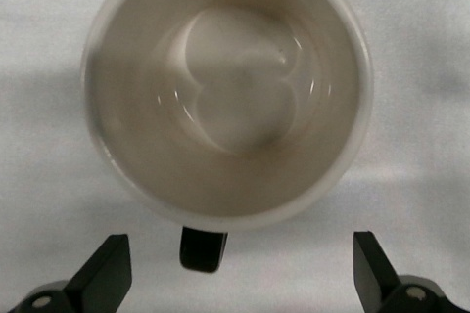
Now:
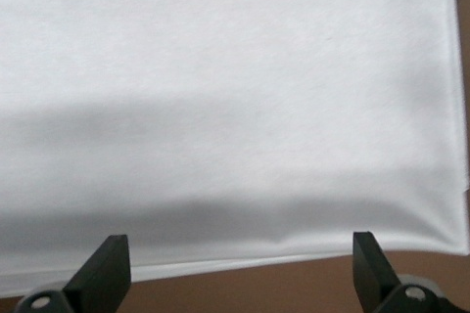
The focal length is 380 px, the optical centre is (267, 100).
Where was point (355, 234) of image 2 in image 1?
on the gripper
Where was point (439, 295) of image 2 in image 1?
on the gripper
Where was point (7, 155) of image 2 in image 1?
out of view
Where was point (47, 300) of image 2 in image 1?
on the gripper
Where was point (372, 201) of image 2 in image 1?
hidden
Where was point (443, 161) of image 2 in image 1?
[462, 265]
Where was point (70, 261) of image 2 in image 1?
out of view
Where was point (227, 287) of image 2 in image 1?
out of view
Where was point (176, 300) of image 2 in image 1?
out of view
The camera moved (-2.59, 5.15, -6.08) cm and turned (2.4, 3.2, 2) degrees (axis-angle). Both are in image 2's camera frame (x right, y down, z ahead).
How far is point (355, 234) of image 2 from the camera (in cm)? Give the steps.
In image 1: it moves with the camera, so can't triangulate
Estimated depth ≈ 14.5 cm
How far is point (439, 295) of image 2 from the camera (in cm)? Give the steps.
In image 1: it moves with the camera, so can't triangulate
Estimated depth ≈ 10.4 cm
